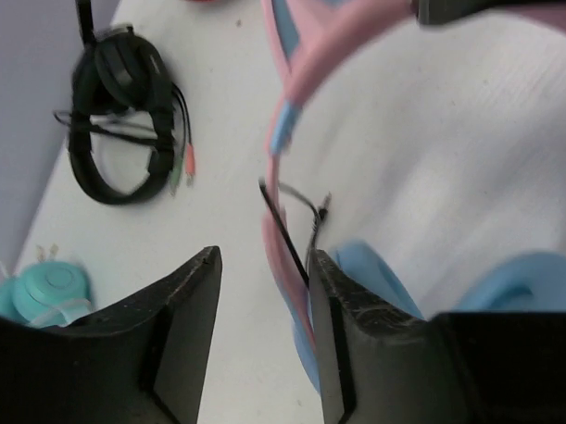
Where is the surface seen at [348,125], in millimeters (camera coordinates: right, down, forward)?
(55, -73, 307)

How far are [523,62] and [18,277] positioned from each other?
1.871 ft

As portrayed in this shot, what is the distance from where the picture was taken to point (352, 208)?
0.303 metres

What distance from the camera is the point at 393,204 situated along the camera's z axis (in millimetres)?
286

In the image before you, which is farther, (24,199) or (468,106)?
(24,199)

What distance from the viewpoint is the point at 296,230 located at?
33.0cm

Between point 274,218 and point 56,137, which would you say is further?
point 56,137

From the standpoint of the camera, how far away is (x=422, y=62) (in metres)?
0.278

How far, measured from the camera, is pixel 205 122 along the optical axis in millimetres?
393

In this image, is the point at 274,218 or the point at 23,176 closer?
the point at 274,218

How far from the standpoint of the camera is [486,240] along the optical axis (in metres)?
0.252

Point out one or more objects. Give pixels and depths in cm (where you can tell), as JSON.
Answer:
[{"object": "headband", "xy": [297, 69], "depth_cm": 14.9}, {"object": "blue ear cup", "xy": [381, 278]}, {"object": "thin dark cable", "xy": [284, 232]}]

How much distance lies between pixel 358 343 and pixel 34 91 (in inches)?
22.62

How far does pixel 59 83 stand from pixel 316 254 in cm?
52.0

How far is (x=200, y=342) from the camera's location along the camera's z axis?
11.9 centimetres

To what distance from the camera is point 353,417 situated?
0.076m

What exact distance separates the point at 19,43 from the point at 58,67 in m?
0.050

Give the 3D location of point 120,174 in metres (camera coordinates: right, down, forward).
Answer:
(-0.209, -0.048, 0.464)
